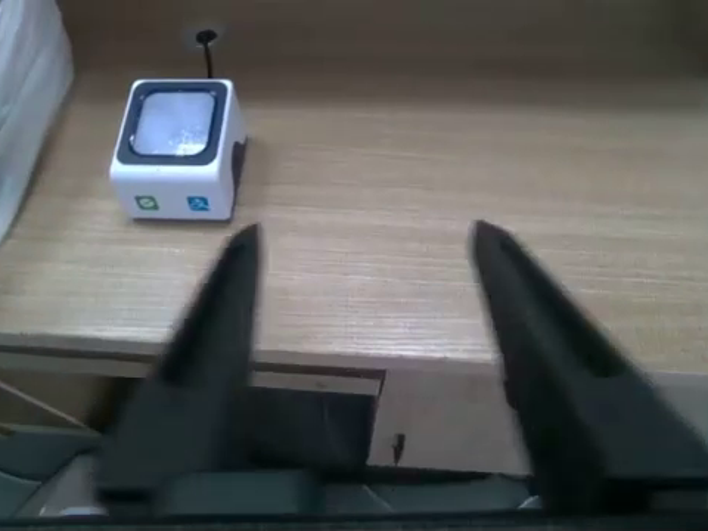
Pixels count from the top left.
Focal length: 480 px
Of pixel column 555, row 263 and pixel column 278, row 443, is the latter farther from the camera?
A. No
B. Yes
Answer: B
how far apart pixel column 46, row 130 and pixel column 25, row 440
A. 756mm
B. 360mm
C. 171mm
Answer: A
Not the pixel distance, the real one: how far is pixel column 16, row 438 from pixel column 278, row 443?
A. 304mm
B. 945mm
C. 536mm
Answer: C
I need to know which is nearer the camera, pixel column 148, row 339 or pixel column 46, row 130.
A. pixel column 46, row 130
B. pixel column 148, row 339
Answer: B
What's the depth of pixel column 25, row 440 in this frame?
A. 1679mm
B. 5497mm
C. 3038mm
D. 928mm
Answer: D
Depth to pixel column 49, row 130, please.
A. 948mm
B. 470mm
C. 1914mm
Answer: B
Tell me how far into the scene pixel column 16, row 438 sits, measured from the camera.
A. 927mm
B. 2036mm
Answer: A
